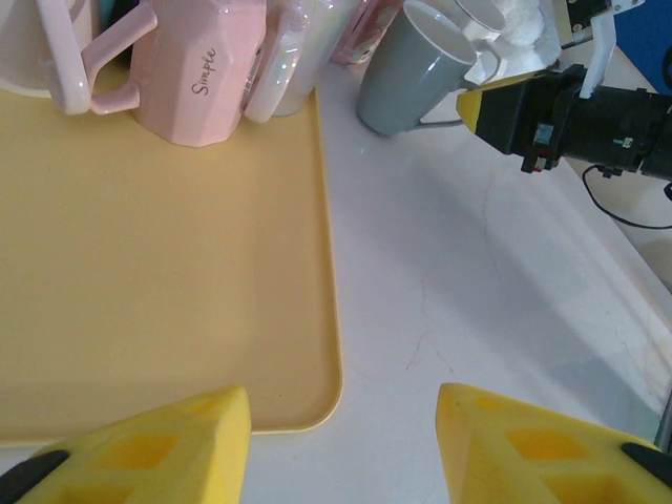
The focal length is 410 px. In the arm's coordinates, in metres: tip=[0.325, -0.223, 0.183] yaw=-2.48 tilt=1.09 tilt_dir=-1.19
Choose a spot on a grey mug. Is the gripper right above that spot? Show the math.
Grey mug: pixel (414, 68)
Spot straight below the gripper: (197, 467)
Gap right in the image: about 0.107 m
Gap up in the image: about 0.296 m
Image right, in the arm's axes = (cos(yaw), sin(yaw)) = (cos(-2.48), sin(-2.48)) = (-0.789, -0.614)
Image up, in the arm's axes = (-sin(yaw), cos(yaw)) = (0.614, -0.789)
Move = gap right * image right + gap up * image up = 0.107 * (-0.789, -0.614) + 0.296 * (0.614, -0.789) = (0.097, -0.299) m
Target = tip + move = (0.325, -0.223) + (0.097, -0.299) = (0.422, -0.522) m
Distance to move = sqrt(0.097^2 + (-0.299)^2) = 0.314 m
Lined up (within 0.02 m)? 0.314 >= 0.02, so no
